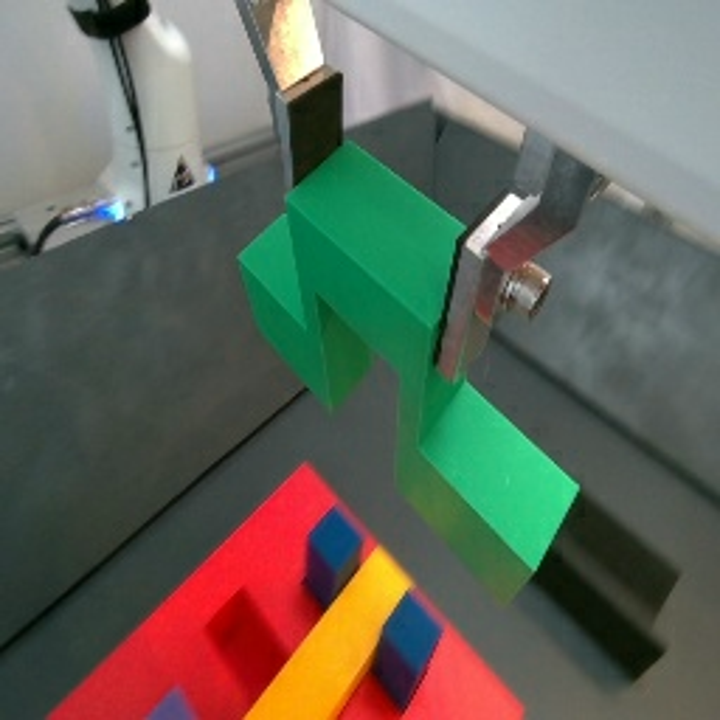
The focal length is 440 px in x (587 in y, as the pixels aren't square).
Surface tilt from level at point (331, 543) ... 1°
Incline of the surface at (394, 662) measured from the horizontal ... 88°
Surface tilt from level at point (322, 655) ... 1°
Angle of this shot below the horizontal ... 41°
